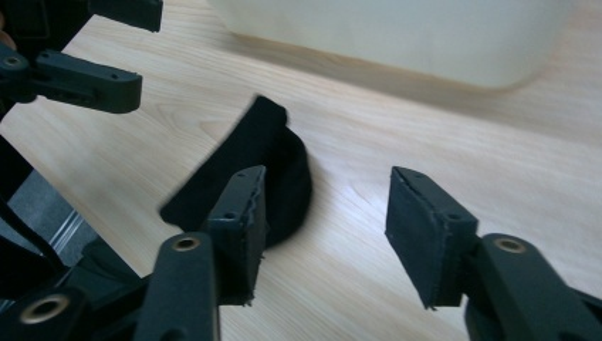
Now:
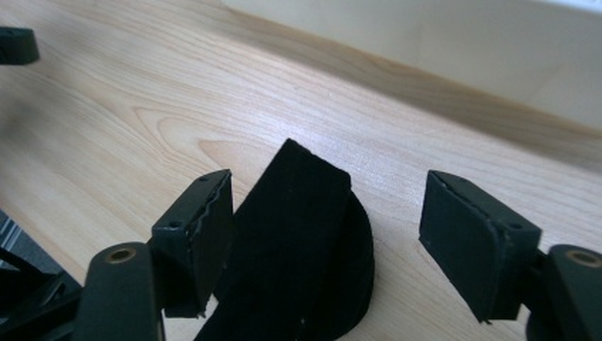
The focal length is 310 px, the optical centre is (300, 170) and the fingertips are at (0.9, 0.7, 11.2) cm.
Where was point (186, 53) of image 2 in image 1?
[199, 65]
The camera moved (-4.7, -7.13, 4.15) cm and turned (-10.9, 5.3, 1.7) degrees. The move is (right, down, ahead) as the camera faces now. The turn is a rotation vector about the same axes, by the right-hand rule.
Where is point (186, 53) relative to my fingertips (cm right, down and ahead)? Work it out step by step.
Match in image 1: (199, 65)
Lens distortion: small
Without the rotation = (199, 65) rotated by (10.9, -5.3, -1.7) degrees = (151, -8)
Shift in y = -8 − 53 = -61 px
Pixels from centre = -8 − 170 = -178 px
Depth = (focal length × move down − pixels from centre × move ahead) ÷ shift = (310 × (-7.13) − (-178) × 4.15) ÷ (-61) = (-2210.3 − (-738.7)) ÷ (-61) = -1471.6 ÷ (-61) = 24.1 cm
Right of the camera = (x − centre x) × depth ÷ focal length = (186 − 300) × 24.1 ÷ 310 = -8.9 cm
Down from the camera = (y − centre y) × depth ÷ focal length = (53 − 170) × 24.1 ÷ 310 = -9.1 cm
From the fingertips = (right, down, depth) − fingertips = (-8.9, -9.1, 24.1) − (0.9, 0.7, 11.2) = (-9.8, -9.8, 12.9) cm
If I closed now, would that point be between the fingertips? no
